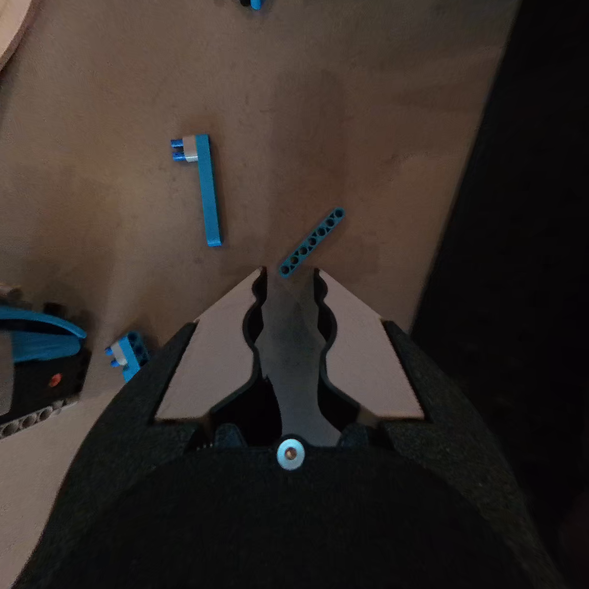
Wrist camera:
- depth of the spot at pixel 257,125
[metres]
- Estimated at 0.164 metres.
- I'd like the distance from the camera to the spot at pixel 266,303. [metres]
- 0.156 metres, roughly.
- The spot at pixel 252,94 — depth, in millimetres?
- About 165 millimetres.
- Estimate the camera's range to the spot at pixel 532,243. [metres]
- It's about 0.141 metres away.
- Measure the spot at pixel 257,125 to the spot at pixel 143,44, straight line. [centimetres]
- I'd say 9.4 centimetres.
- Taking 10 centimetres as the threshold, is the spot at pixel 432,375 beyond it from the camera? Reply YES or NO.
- NO
